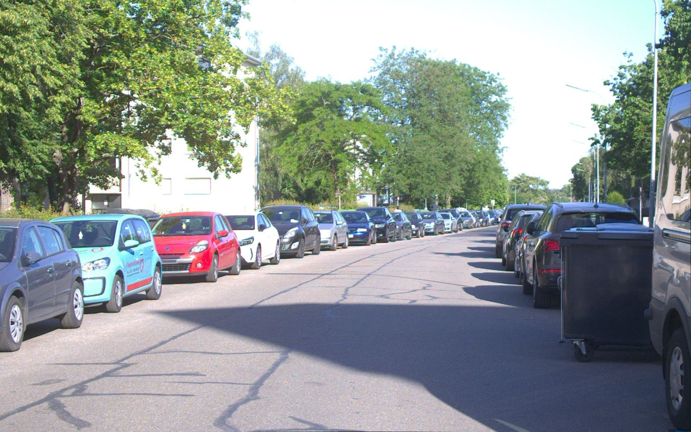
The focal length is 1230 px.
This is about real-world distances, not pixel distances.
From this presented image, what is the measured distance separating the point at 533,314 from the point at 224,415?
32.4 ft

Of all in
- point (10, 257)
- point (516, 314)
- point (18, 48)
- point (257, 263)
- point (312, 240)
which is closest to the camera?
point (10, 257)

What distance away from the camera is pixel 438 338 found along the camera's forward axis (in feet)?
47.9

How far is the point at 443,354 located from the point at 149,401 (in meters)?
4.13

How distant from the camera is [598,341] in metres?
12.1

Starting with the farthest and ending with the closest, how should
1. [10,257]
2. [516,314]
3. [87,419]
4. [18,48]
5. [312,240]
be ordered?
[312,240] > [18,48] > [516,314] > [10,257] > [87,419]

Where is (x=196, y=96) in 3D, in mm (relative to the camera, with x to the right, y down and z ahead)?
(-5467, -4255, 45875)

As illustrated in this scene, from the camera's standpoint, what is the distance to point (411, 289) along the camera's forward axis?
2330 centimetres

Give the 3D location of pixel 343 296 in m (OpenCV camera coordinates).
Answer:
(0.00, 1.45, 21.34)

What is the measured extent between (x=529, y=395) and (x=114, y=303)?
9256 mm

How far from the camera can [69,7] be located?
3770cm

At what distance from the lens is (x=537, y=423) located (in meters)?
8.85

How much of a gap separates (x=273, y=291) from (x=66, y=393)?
41.0 ft

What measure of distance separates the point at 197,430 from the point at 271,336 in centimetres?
631

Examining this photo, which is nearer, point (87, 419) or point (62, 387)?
point (87, 419)

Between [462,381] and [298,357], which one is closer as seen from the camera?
[462,381]

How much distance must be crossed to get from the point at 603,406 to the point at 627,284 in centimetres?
250

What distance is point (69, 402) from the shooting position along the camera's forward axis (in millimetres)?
9883

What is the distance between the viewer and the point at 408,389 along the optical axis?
10495 millimetres

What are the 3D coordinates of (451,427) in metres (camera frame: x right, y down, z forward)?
(0.76, 1.51, 8.68)

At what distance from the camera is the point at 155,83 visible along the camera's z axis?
4325 cm

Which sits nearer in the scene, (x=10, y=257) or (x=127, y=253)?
(x=10, y=257)

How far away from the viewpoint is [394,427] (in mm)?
8640
